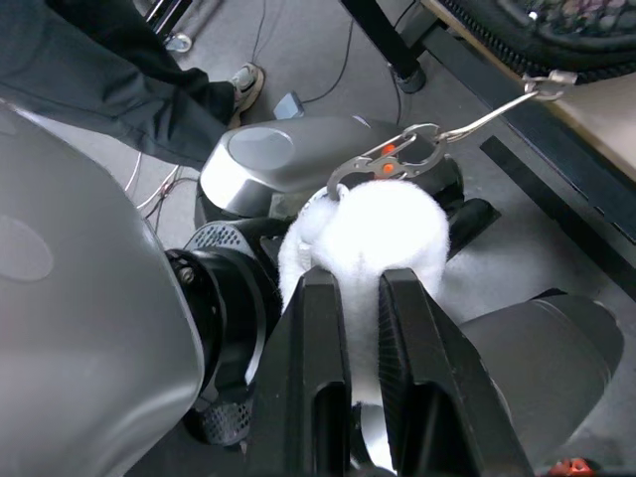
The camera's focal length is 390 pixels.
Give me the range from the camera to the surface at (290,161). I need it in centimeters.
31.4
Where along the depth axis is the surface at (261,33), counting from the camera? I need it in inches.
47.5
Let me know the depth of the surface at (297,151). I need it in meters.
0.318
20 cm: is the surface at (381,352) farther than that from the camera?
no
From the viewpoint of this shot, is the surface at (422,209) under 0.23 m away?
yes
